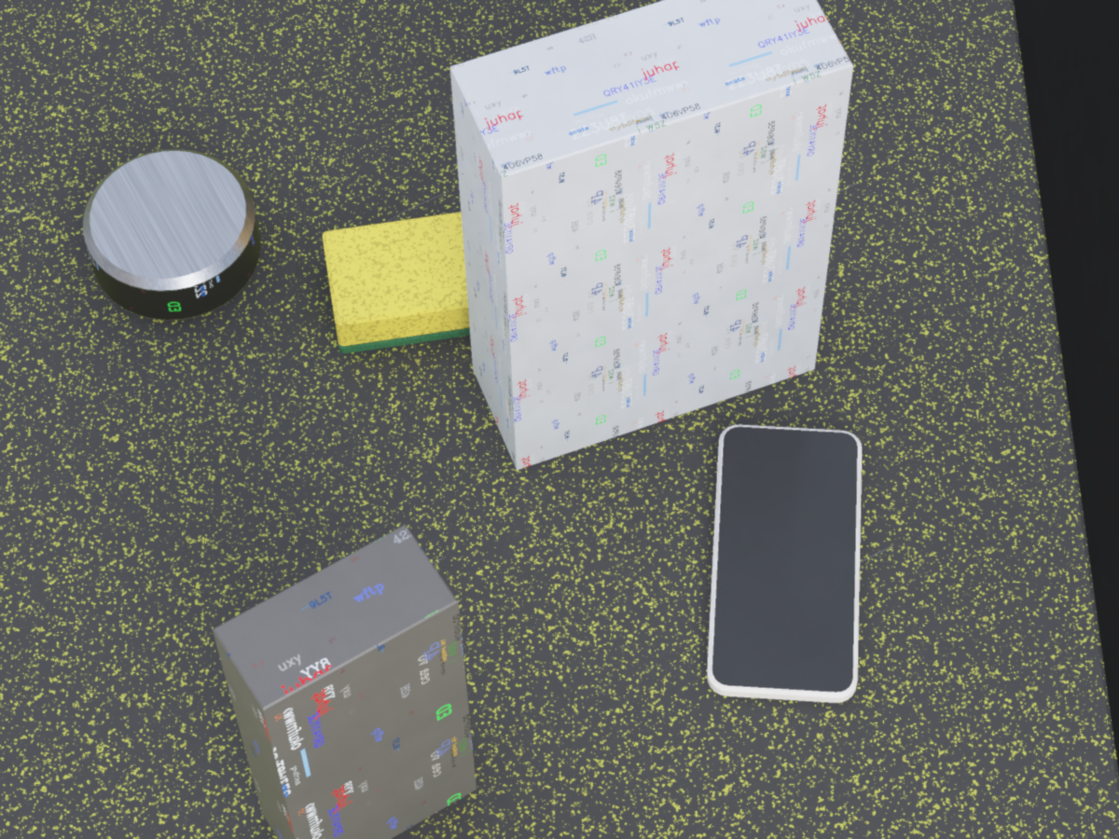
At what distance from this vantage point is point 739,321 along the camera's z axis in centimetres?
127.1

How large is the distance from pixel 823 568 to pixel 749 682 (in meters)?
0.069

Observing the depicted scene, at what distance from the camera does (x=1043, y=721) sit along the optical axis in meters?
1.239

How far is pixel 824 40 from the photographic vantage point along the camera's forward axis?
3.734 feet

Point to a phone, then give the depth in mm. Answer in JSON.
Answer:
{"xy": [786, 564], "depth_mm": 1273}

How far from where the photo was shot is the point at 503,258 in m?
1.161

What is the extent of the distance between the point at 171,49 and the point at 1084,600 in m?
0.557

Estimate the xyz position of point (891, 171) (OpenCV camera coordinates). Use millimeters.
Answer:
(169, -127, 1398)

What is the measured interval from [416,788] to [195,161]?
1.178ft

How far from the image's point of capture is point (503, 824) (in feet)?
3.992

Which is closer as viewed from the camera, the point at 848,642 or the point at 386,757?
the point at 386,757

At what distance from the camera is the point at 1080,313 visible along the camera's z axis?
2.237m

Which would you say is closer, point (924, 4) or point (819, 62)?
point (819, 62)

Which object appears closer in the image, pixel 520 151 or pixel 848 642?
pixel 520 151

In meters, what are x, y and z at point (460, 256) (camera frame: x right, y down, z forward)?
(-0.049, -0.080, 1.339)

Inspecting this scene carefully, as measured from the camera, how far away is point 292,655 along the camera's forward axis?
105.5cm

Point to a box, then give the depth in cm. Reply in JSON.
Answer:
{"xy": [647, 213], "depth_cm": 116.7}

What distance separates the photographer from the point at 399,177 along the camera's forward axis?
1399mm

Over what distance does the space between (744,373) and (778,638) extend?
0.137 meters
